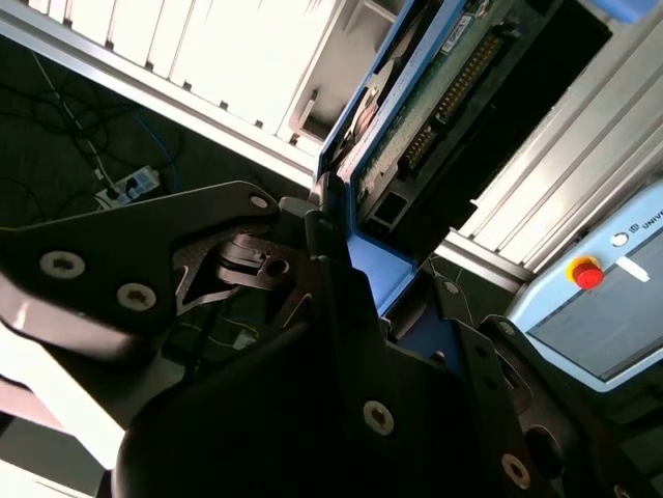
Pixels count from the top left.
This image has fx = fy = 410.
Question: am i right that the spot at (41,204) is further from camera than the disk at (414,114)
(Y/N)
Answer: Y

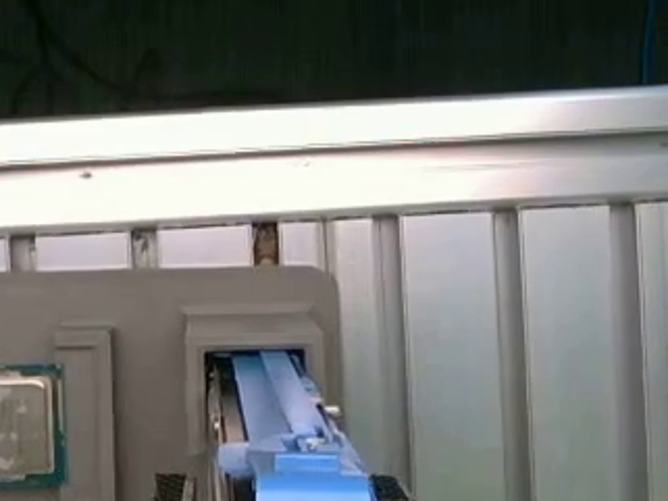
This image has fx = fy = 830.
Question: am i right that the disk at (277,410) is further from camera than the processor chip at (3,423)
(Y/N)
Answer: N

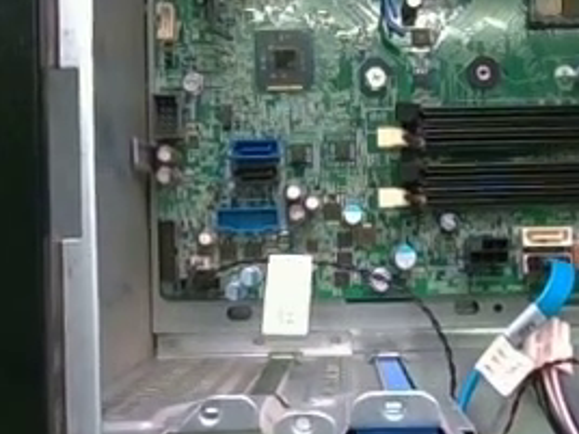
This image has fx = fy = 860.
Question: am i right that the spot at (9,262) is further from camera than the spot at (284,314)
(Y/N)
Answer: N

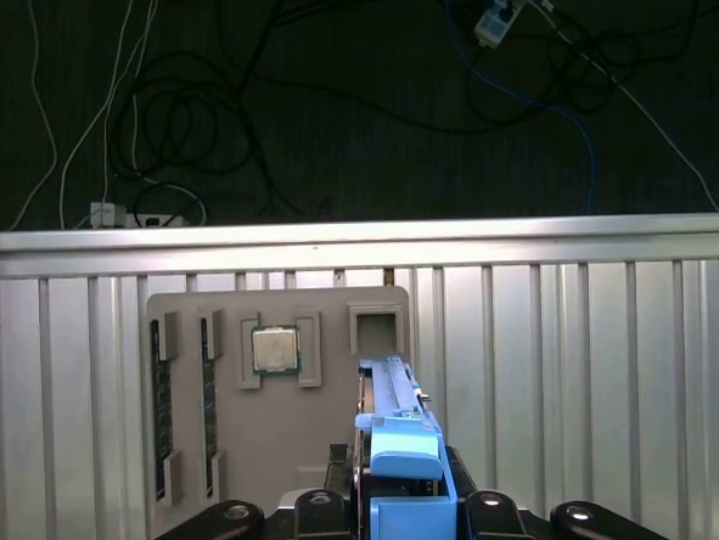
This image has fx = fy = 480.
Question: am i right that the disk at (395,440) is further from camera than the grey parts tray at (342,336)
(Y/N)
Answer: N

